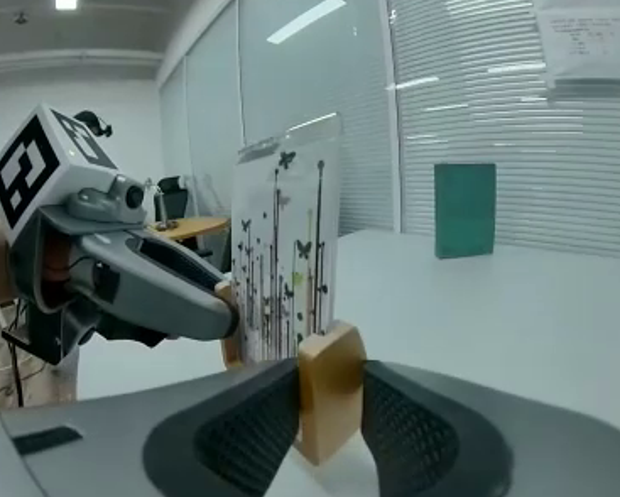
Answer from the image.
1. Along the viewing direction, how far away is the spot at <215, 129>? (Unit: metres) No need to be exact.
1.9 m
2. i need the depth for the spot at <318, 342>
(Unit: metres) No need to be exact.
0.1 m
3. Depth comparison between the spot at <462, 294> and the spot at <419, 142>: which is farther?
the spot at <419, 142>
4. need distance the spot at <419, 142> to the spot at <462, 294>
(Unit: metres) No need to be exact.
0.6 m
5. Which sits further from the lens, the spot at <223, 75> or the spot at <173, 120>?
the spot at <173, 120>
6. Is the separation between the spot at <163, 38> and the camera under 5 m? Write 1 for yes and 0 for no.
1
7. What's the length of the vector from the spot at <223, 75> to the spot at <163, 38>? (Unit: metres) No need to be exact.
2.1 m
